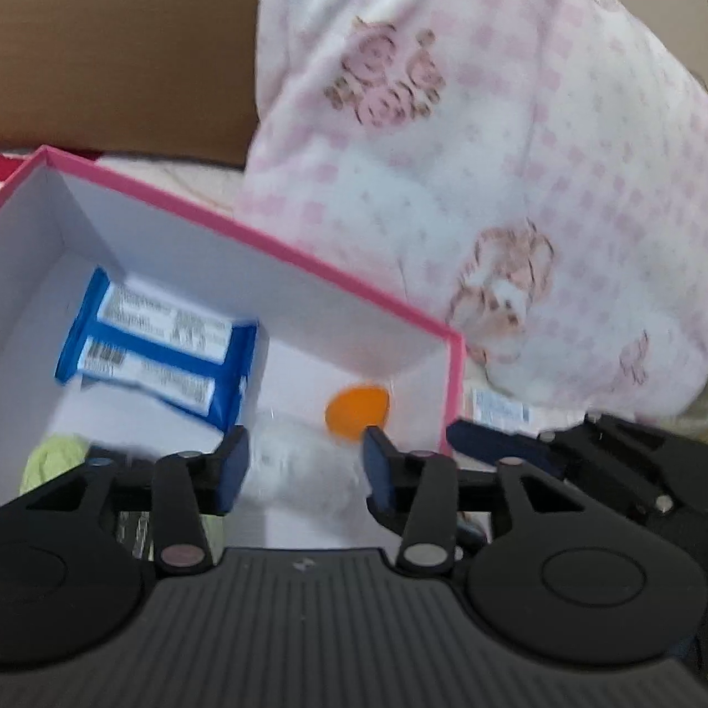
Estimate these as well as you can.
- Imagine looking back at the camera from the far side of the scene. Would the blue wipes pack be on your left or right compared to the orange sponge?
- Right.
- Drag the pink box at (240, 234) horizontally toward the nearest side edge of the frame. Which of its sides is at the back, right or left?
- Right.
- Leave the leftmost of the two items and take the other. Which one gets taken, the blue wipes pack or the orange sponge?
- The orange sponge.
